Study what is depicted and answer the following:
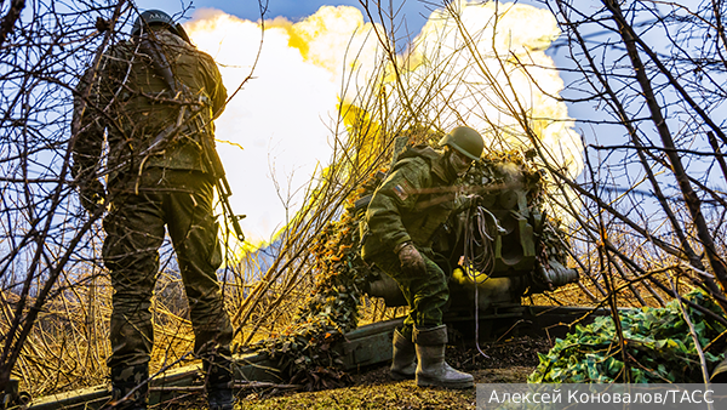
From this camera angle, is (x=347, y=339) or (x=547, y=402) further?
(x=347, y=339)

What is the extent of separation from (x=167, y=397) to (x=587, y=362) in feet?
8.49

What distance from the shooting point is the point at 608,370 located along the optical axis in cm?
238

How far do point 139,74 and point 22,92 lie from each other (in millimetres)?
1612

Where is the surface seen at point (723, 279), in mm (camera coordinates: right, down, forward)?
(1143, 236, 1491)

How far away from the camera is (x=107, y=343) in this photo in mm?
4051

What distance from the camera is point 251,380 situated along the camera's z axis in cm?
364

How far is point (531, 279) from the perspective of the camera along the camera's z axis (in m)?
5.25

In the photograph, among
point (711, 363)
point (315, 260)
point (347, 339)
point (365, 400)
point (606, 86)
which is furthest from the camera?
point (315, 260)

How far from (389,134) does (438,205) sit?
1743 mm

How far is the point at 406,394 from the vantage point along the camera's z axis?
10.9 feet

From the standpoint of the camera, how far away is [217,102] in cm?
335

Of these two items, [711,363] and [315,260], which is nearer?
[711,363]

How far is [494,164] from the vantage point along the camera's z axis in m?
5.26

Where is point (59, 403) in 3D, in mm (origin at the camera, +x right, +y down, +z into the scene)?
(-1760, 1149, 2727)

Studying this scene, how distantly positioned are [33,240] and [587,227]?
1.97 metres

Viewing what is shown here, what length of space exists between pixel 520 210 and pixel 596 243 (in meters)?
3.35

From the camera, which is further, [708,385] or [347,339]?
[347,339]

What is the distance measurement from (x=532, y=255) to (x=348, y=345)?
213 cm

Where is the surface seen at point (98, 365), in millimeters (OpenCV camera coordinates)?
(-2207, 1338, 3920)

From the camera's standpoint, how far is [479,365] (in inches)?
174

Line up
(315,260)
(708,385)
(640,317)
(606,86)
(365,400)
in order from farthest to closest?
(315,260)
(365,400)
(640,317)
(606,86)
(708,385)

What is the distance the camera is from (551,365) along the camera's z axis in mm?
2596
